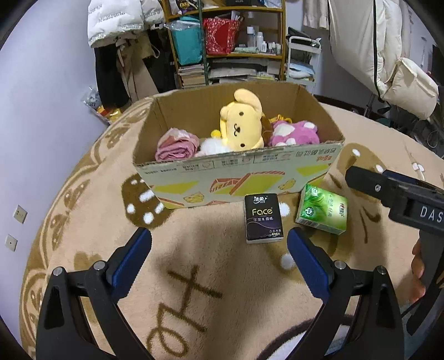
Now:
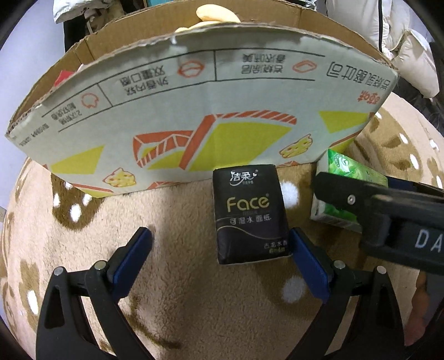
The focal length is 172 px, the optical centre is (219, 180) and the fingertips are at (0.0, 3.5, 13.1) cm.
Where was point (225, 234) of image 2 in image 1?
[251, 226]
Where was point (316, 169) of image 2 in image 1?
[300, 195]
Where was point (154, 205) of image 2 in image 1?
[209, 213]
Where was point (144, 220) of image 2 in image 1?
[204, 221]
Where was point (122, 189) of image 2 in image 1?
[190, 204]
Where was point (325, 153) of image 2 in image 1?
[304, 186]
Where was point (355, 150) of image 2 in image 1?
[330, 182]
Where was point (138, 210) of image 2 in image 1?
[199, 216]
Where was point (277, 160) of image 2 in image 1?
[277, 191]
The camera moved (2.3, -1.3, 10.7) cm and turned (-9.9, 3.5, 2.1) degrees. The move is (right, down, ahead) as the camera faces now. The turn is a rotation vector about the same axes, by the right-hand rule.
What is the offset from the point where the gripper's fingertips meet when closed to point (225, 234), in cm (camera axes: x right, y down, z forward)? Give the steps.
Match in image 1: (251, 226)
Lens distortion: small
Without the rotation = (251, 226) rotated by (9.9, -3.5, -2.1) degrees = (240, 194)
Shift in y = 194 - 234 = -40 px
Pixels from centre = 194 - 180 = 14 px
Depth = (focal length · move down - pixels from centre · move ahead) / shift = (172 · (-1.3) - 14 · 10.7) / (-40) = (-223.6 - 149.8) / (-40) = -373.4 / (-40) = 9.3 cm
Right of the camera ≈ 0.3 cm
Down from the camera ≈ 3.1 cm
Offset = (right, down, depth) - fingertips = (0.3, 3.1, 9.3) - (0.0, 3.5, 13.1) = (0.3, -0.4, -3.8) cm
Between the fingers? maybe
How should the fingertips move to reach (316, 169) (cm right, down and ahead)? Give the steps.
Match in image 1: (300, 195)
Lens distortion: significant, but it mostly cancels in the depth
Without the rotation = (300, 195) rotated by (9.9, -3.5, -2.1) degrees = (288, 162)
Shift in x = 288 - 316 = -28 px
Pixels from centre = 288 - 219 = 69 px
Depth = (focal length · move right - pixels from centre · move ahead) / shift = (172 · 2.3 - 69 · 10.7) / (-28) = (395.6 - 738.3) / (-28) = -342.7 / (-28) = 12.2 cm
Right of the camera ≈ 7.8 cm
Down from the camera ≈ -0.9 cm
Offset = (right, down, depth) - fingertips = (7.8, -0.9, 12.2) - (0.0, 3.5, 13.1) = (7.8, -4.4, -0.9) cm
Between the fingers? no
